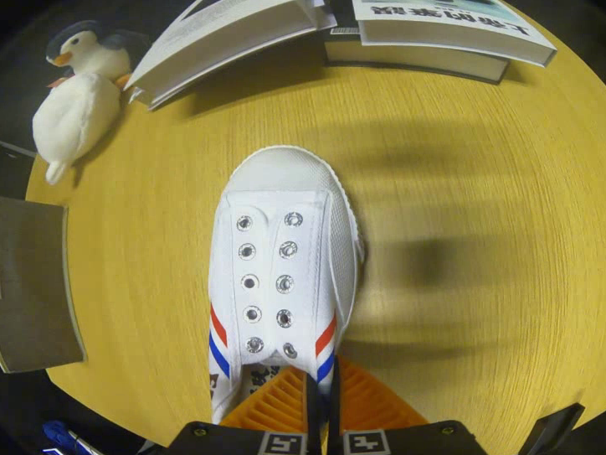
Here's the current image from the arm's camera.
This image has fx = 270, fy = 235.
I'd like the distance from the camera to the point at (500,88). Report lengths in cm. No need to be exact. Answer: 17
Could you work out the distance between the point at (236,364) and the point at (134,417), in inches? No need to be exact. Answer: 13
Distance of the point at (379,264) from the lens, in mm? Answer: 184
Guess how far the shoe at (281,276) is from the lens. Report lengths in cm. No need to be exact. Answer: 12
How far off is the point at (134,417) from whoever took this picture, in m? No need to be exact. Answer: 0.23
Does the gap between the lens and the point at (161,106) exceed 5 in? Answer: yes
